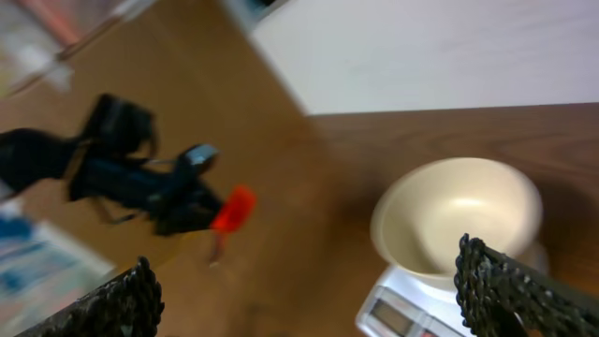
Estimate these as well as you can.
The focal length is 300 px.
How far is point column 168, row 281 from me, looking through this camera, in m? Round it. 0.85
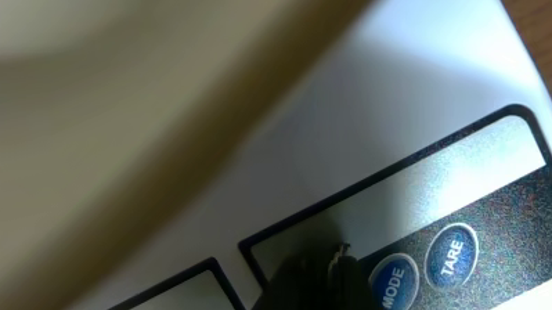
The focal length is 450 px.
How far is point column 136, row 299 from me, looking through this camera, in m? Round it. 0.10
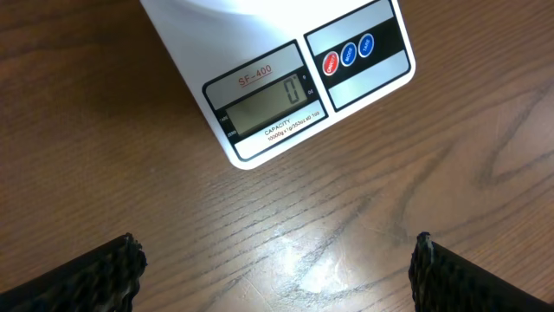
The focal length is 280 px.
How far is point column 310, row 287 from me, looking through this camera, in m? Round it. 0.22
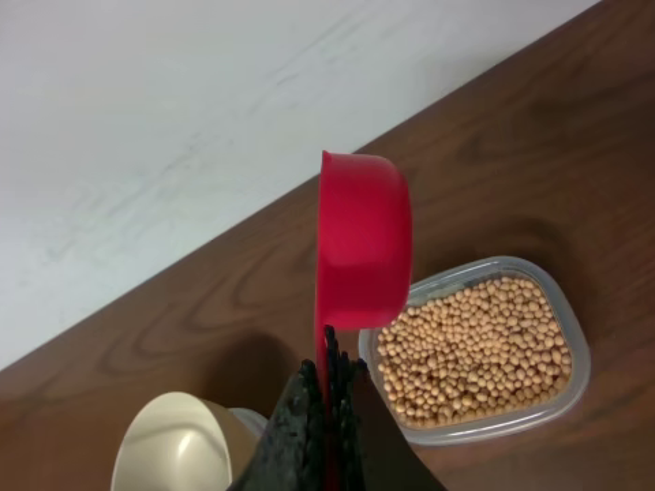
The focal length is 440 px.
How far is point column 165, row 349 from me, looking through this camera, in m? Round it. 0.62
